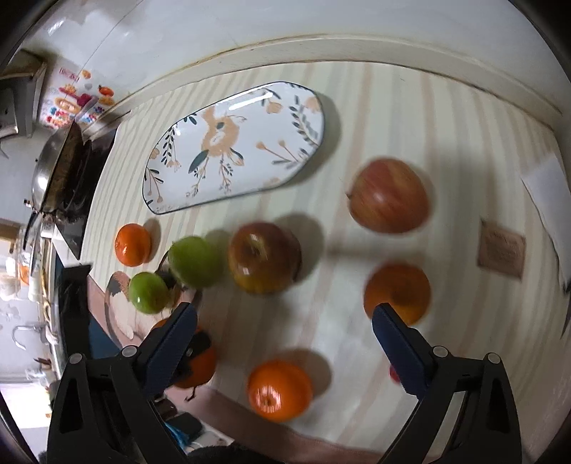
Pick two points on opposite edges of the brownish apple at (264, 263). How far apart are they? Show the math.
True size ≈ 5.8 cm
Endpoints: (264, 221), (264, 294)
Size in pixels = 294 - 221 = 73 px
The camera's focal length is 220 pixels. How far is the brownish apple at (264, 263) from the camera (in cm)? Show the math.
Depth = focal length × true size / size in pixels = 220 × 5.8 / 73 = 17.5 cm
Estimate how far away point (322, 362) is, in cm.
18.6
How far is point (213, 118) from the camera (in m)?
0.267
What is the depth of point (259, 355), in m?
0.208
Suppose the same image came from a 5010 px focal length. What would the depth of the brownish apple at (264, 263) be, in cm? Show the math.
Depth = focal length × true size / size in pixels = 5010 × 5.8 / 73 = 398.1 cm
